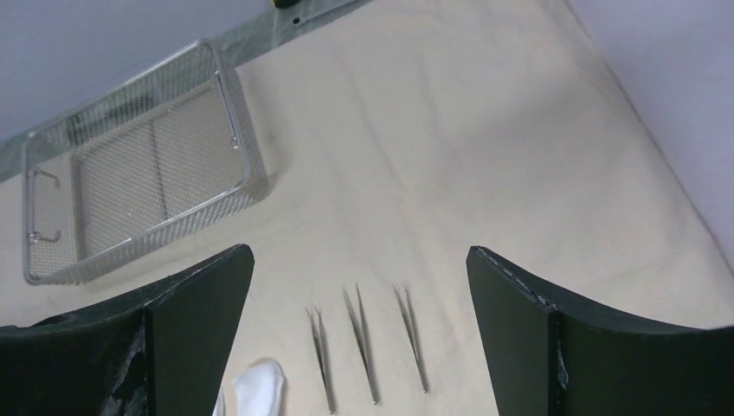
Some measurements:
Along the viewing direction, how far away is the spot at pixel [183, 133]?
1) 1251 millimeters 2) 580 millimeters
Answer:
2
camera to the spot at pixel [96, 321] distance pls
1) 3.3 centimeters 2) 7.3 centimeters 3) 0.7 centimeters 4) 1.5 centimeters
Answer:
2
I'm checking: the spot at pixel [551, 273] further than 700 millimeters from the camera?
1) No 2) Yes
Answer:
1
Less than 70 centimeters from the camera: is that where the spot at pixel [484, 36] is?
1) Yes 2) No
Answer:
1
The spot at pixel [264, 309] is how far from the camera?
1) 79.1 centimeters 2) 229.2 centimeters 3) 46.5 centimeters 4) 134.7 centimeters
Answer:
3
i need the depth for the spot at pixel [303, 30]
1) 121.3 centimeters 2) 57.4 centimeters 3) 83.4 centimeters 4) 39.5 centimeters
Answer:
2
